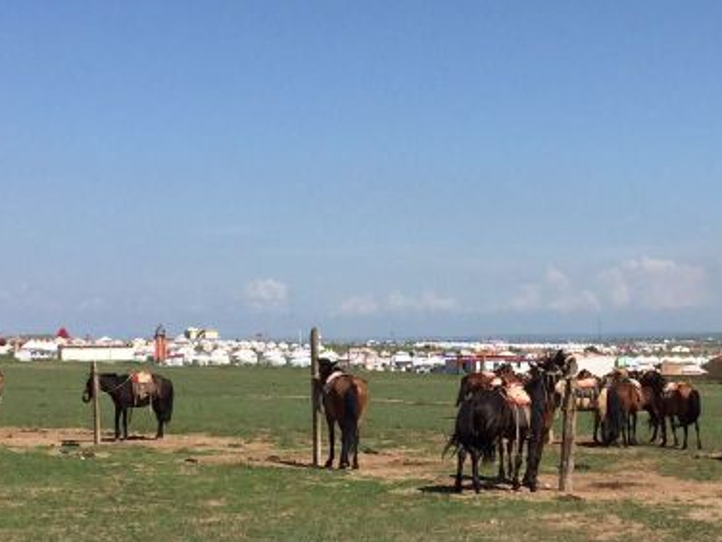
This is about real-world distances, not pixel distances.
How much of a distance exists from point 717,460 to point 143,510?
550 inches

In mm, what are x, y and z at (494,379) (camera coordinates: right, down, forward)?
(3377, 2756, 27885)

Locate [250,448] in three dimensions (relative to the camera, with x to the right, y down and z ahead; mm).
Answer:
(-2631, 4274, 26795)

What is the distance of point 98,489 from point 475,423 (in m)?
6.40

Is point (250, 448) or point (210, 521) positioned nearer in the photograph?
point (210, 521)

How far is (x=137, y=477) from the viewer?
2053 cm

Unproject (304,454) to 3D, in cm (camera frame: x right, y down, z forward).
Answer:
(-127, 417, 2523)

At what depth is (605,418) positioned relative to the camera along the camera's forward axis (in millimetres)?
28892

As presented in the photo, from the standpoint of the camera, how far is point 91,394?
29.6 meters

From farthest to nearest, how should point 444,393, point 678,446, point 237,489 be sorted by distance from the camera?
1. point 444,393
2. point 678,446
3. point 237,489

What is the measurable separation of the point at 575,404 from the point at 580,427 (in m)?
16.4

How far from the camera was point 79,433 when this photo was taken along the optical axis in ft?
98.9

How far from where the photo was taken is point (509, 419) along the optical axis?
19.4 meters

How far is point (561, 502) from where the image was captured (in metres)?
17.7

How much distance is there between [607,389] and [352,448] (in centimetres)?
913

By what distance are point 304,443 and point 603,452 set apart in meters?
7.58

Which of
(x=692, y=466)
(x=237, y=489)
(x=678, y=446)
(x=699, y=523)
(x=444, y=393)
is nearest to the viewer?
(x=699, y=523)

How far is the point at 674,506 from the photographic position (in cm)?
1727

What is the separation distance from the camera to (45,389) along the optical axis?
55228 millimetres

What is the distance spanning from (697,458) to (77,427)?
17.4 m

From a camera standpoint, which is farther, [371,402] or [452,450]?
[371,402]

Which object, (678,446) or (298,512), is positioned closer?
(298,512)

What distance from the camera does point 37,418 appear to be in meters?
35.8
